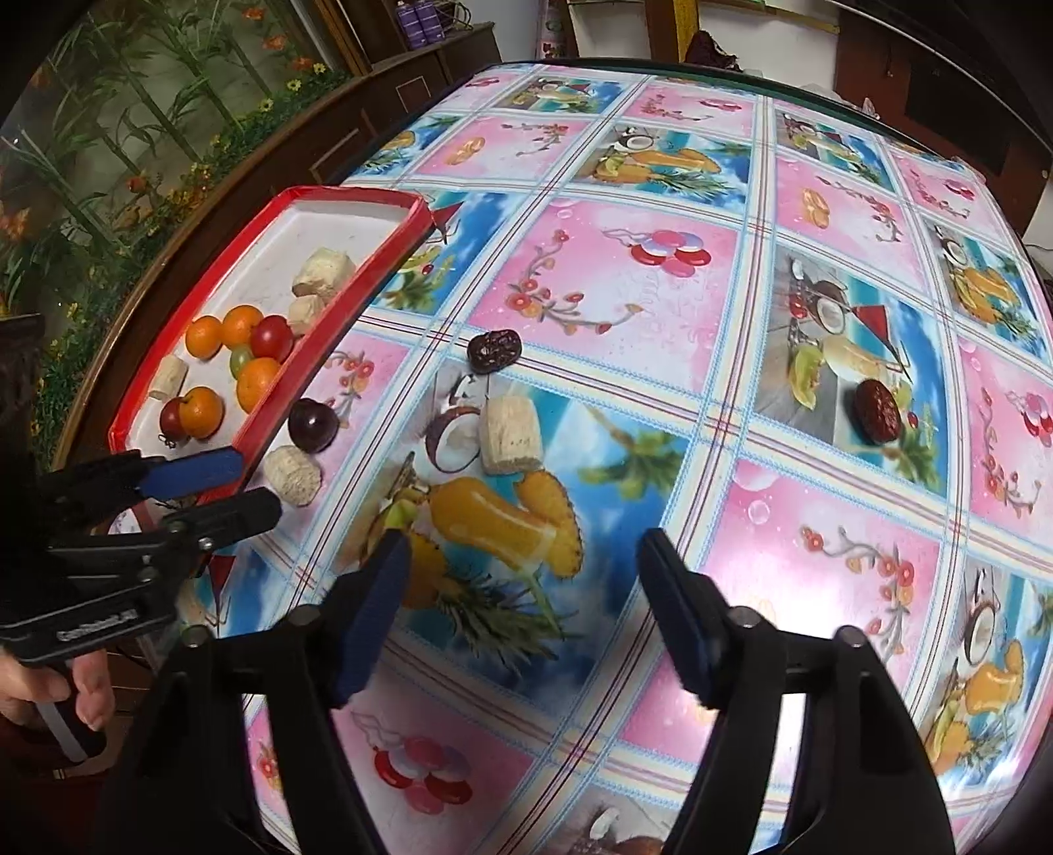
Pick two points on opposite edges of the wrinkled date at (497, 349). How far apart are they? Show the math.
True size: about 2.5 cm
Opposite edges: (469, 359), (520, 342)
Size in the image = sqrt((520 - 469)^2 + (359 - 342)^2) = 54 px
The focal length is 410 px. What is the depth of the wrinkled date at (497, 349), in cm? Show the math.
Distance from the camera = focal length * true size / size in the image = 410 * 2.5 / 54 = 19.0 cm
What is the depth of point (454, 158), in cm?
29.5
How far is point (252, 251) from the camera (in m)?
0.293
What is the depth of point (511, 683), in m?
0.134
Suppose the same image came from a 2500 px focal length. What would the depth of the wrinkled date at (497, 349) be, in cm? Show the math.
Distance from the camera = focal length * true size / size in the image = 2500 * 2.5 / 54 = 115.7 cm
